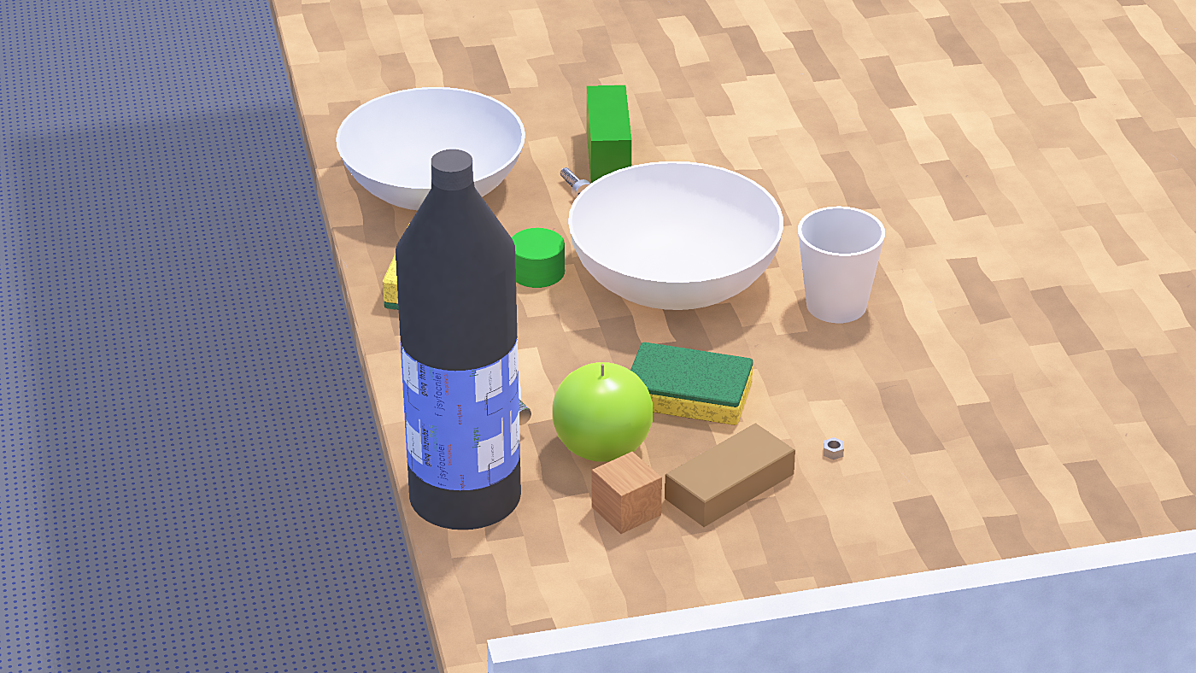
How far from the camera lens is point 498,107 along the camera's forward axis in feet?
7.971

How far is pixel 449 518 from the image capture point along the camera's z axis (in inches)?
79.78

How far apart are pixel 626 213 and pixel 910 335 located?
0.282 m

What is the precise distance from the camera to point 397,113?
96.34 inches

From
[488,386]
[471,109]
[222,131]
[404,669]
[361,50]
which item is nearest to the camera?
[488,386]

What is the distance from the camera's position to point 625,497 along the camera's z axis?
2008 mm

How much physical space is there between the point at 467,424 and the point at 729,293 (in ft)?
1.117

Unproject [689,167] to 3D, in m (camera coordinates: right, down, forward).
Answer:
(0.082, -0.150, 2.335)

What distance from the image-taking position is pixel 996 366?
219.7 cm

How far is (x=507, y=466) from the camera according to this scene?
2.017 meters

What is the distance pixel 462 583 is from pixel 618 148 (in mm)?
554

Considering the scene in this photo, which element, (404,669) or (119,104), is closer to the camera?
(404,669)

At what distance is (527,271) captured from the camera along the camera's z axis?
2.278 meters

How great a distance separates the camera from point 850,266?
2.200m

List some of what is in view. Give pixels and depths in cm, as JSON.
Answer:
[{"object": "bowl", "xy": [422, 128], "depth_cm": 245.4}]

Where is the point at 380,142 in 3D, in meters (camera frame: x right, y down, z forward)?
(-0.201, -0.180, 2.436)

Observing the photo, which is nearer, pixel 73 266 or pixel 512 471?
pixel 512 471

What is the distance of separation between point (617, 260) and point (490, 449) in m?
0.364
